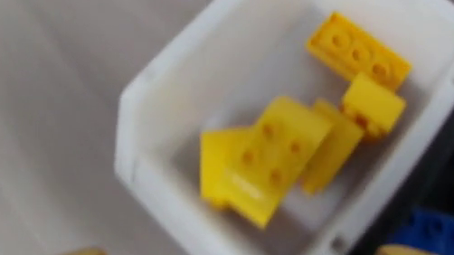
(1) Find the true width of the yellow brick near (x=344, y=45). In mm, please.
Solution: 32 mm
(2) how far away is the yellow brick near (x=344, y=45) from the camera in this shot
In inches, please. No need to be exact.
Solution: 9 in
